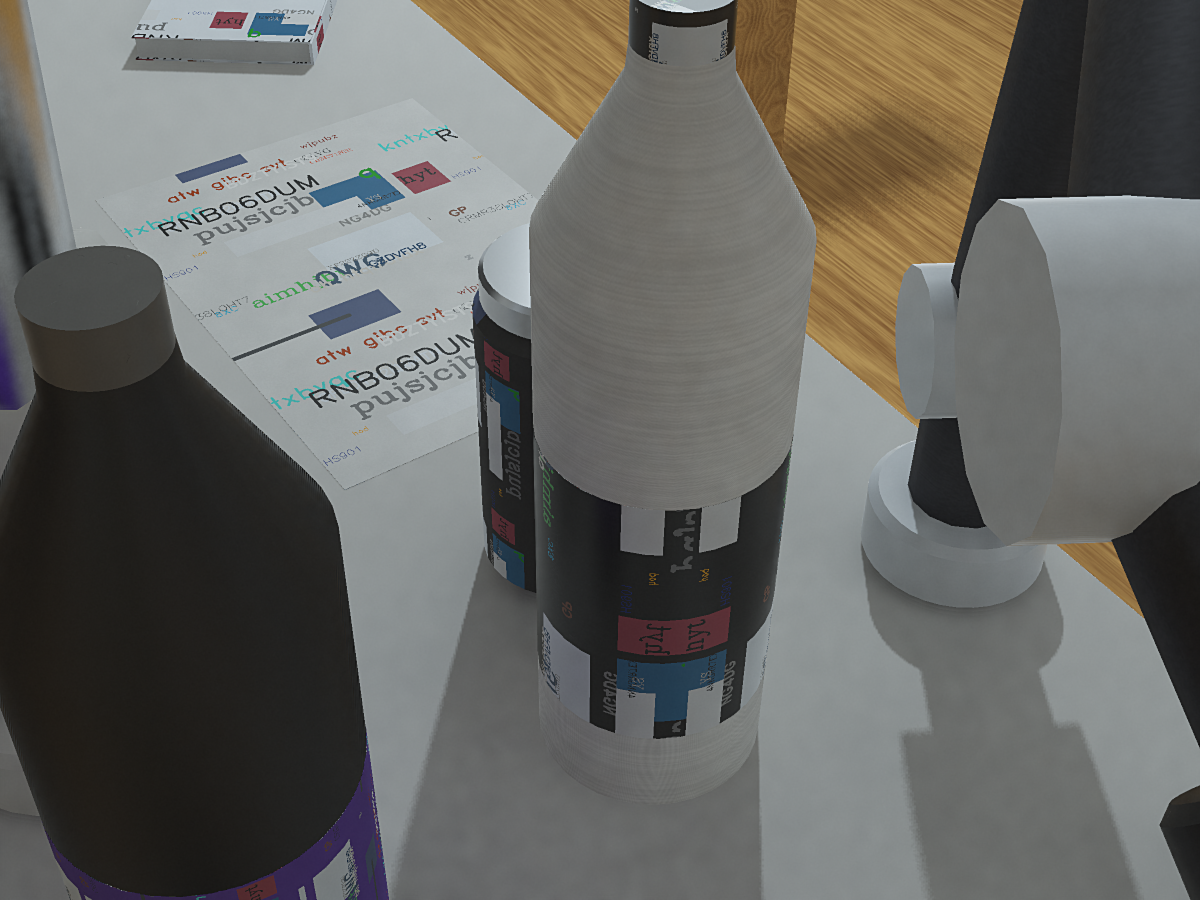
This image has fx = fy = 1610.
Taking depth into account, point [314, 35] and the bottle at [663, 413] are 0.65 m apart.
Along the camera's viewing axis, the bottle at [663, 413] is 0.48 m out.
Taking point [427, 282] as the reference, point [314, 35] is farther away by 0.18 m.
